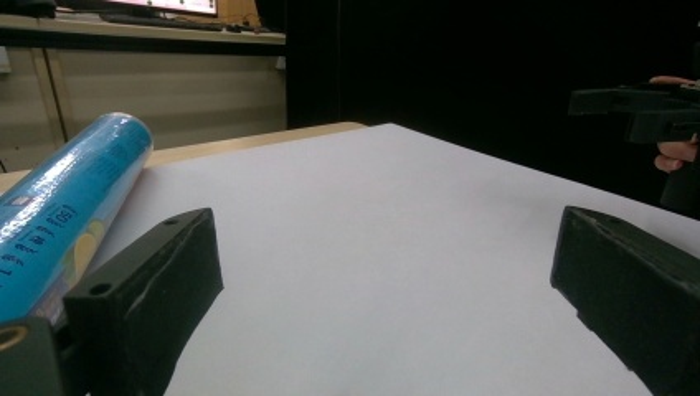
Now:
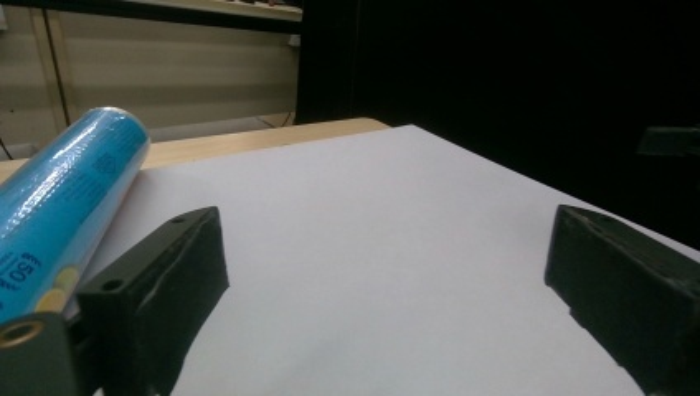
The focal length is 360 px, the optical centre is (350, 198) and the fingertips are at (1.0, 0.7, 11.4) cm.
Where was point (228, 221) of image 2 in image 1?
[222, 220]
